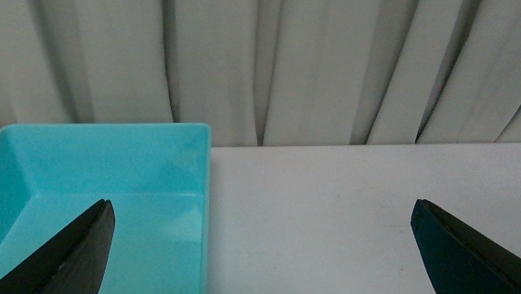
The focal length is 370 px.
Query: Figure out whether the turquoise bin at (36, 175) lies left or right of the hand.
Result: Going by the photo, left.
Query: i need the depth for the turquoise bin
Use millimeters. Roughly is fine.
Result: Roughly 461 mm.
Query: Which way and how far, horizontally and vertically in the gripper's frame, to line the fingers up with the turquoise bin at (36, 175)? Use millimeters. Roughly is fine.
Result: Go 242 mm to the left and 216 mm down.
